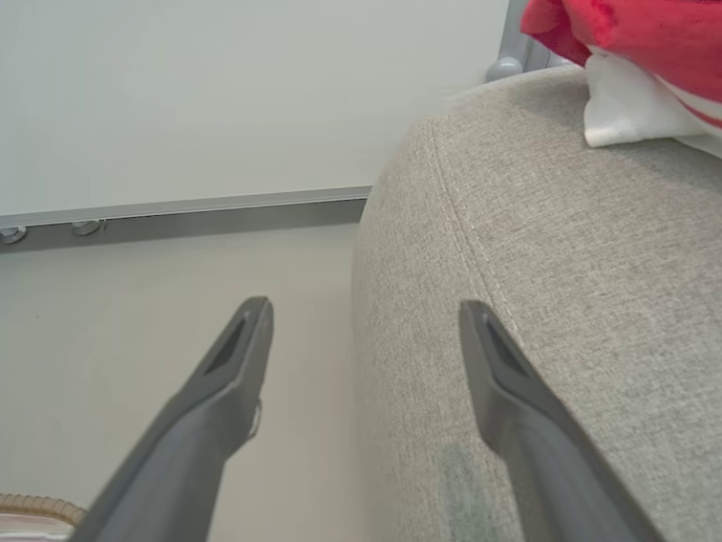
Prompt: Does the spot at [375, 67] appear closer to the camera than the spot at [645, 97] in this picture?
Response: No

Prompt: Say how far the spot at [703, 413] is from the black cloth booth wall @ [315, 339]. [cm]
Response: Can't see any black cloth booth wall

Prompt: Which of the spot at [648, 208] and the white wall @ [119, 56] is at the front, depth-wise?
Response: spot at [648, 208]

